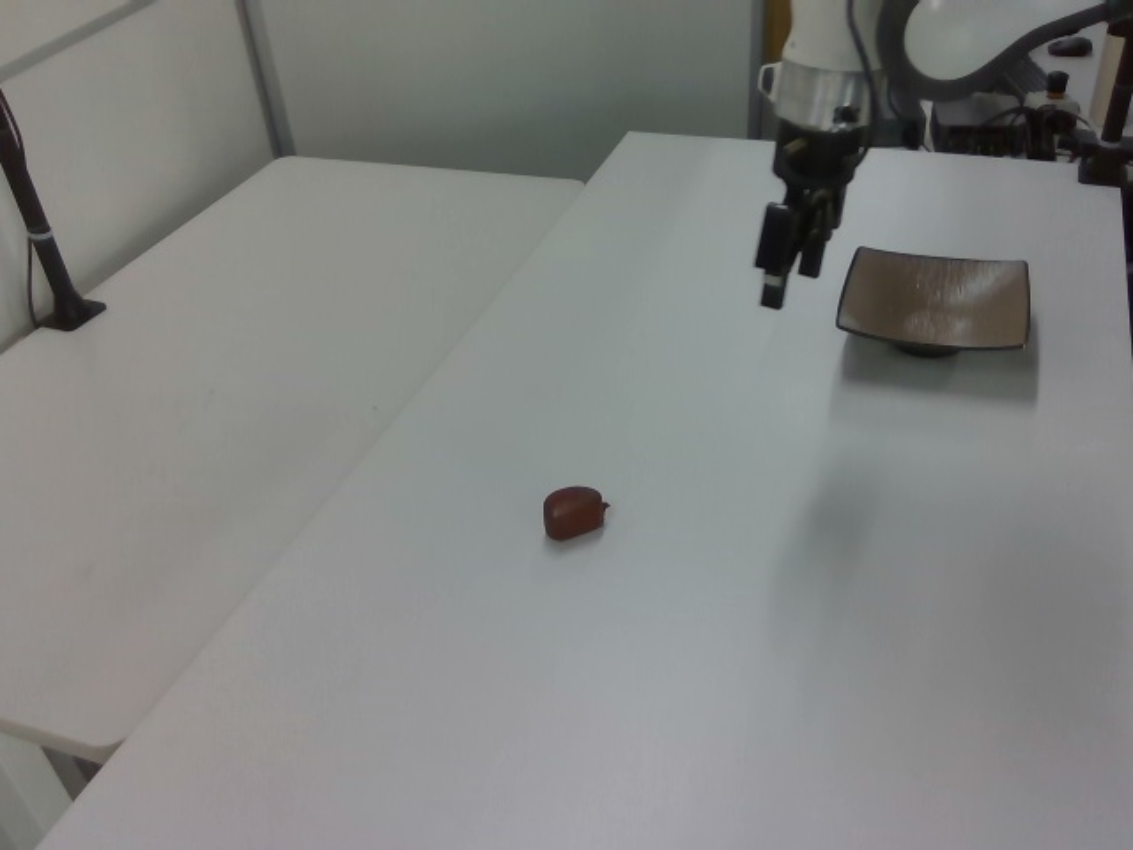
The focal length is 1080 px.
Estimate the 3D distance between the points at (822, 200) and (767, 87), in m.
0.116
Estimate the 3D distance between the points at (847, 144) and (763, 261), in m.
0.122
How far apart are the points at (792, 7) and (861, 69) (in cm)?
7.8
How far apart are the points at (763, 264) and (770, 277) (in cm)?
2.5
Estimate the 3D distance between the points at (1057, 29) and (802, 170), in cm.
23.8
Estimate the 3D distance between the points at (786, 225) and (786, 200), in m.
0.037
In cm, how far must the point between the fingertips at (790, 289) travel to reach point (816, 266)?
4.5
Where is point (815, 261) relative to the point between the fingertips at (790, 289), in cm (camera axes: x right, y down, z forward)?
2.9, -3.1, 2.0
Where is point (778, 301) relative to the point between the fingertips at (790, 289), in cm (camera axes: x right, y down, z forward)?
-2.1, 1.7, -4.3
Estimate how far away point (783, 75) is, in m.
0.933
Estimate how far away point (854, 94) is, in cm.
91.2
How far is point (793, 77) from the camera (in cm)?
92.0
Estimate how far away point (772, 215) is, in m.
0.955
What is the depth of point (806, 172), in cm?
95.5
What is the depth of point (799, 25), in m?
0.905
